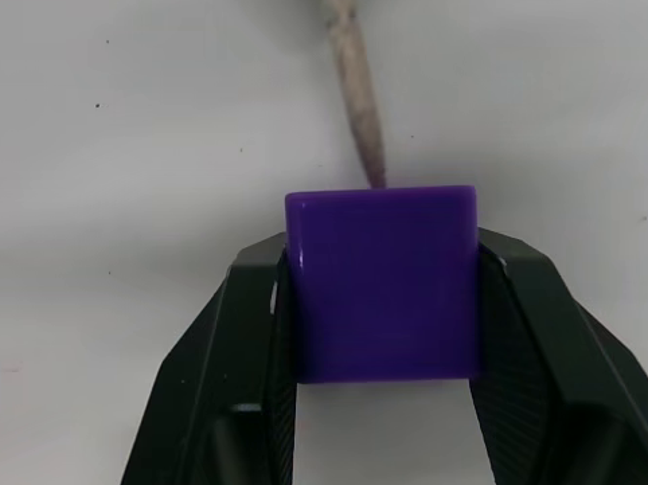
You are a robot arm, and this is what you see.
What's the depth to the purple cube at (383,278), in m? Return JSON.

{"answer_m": 0.078}

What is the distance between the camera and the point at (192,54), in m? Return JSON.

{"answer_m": 0.107}

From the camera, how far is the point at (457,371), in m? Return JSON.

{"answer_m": 0.080}

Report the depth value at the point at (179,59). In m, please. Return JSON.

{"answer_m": 0.107}

